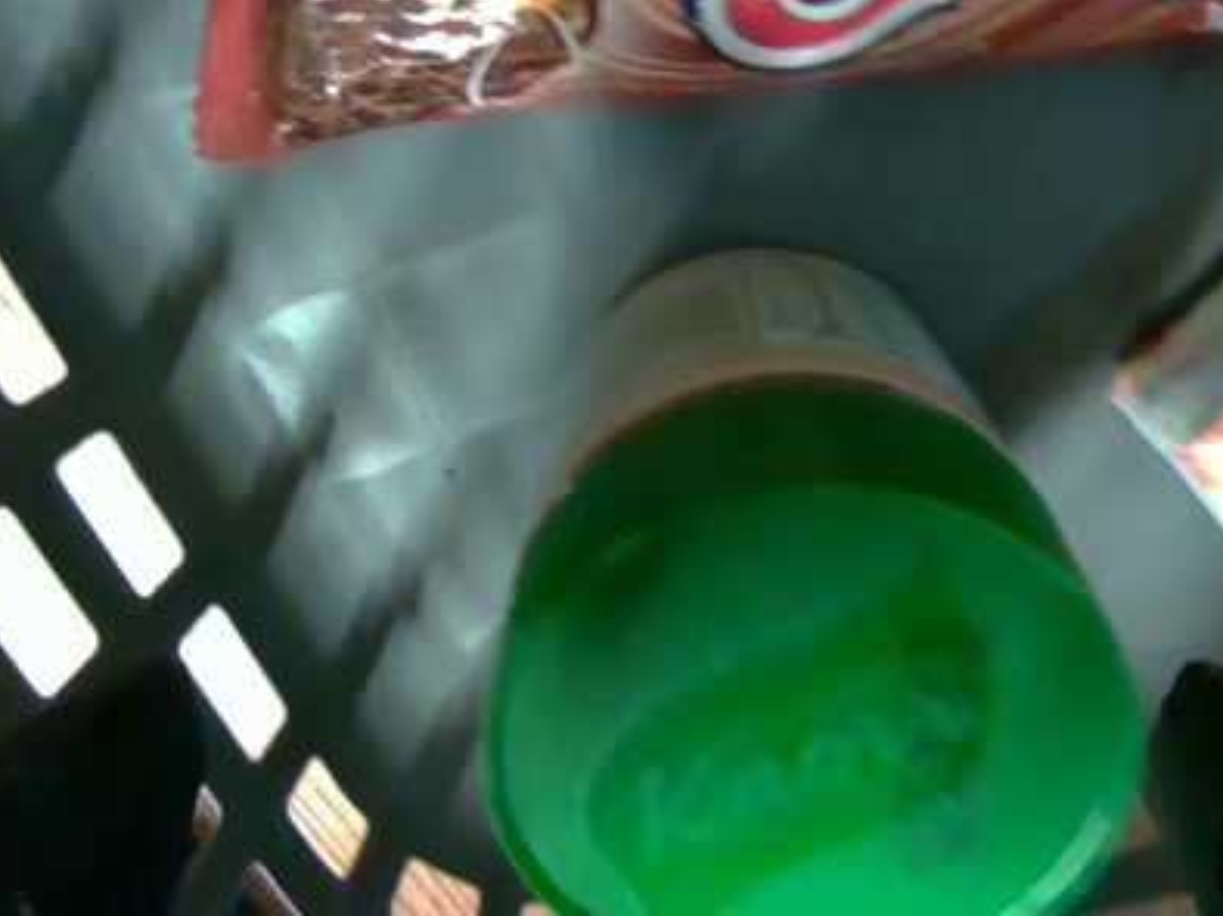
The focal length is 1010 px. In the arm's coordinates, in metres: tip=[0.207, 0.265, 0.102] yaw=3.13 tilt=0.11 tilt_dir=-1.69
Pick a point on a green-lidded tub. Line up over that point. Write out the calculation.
Green-lidded tub: pixel (811, 728)
Where the gripper would land: (661, 697)
Offset right in the image ≈ 0.014 m
Offset up in the image ≈ -0.003 m
Image right, in the arm's axes = (cos(yaw), sin(yaw)) = (cos(3.13), sin(3.13)) = (-1.000, 0.012)
Image up, in the arm's axes = (-sin(yaw), cos(yaw)) = (-0.012, -1.000)
Move = offset right · image right + offset up · image up = 0.014 · (-1.000, 0.012) + (-0.003) · (-0.012, -1.000) = (-0.014, 0.003) m
Target = tip + move = (0.207, 0.265) + (-0.014, 0.003) = (0.193, 0.268) m
Distance to move = √((-0.014)² + 0.003²) = 0.014 m
Lined up before moving (within 0.02 m)? 0.014 < 0.02, so yes
